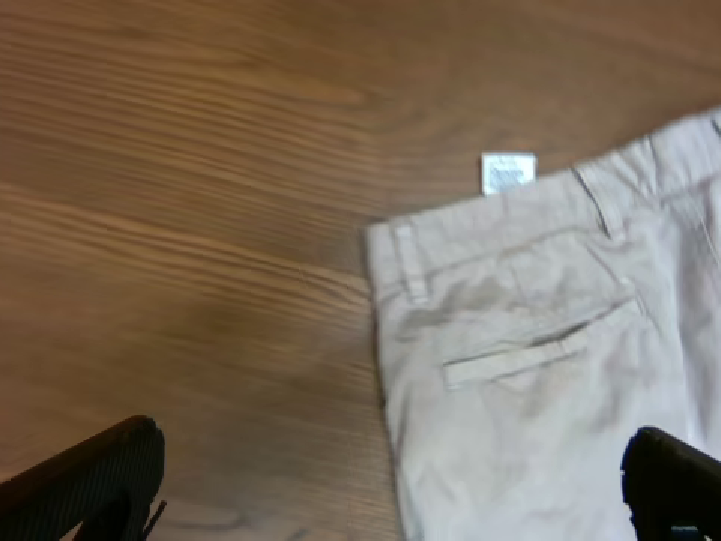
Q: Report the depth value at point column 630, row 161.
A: 33.2 centimeters
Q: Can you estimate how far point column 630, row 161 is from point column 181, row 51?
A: 31.9 centimeters
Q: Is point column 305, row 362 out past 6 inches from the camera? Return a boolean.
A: true
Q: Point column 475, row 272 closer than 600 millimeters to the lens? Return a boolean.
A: true
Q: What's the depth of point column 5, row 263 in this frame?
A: 32.5 centimeters
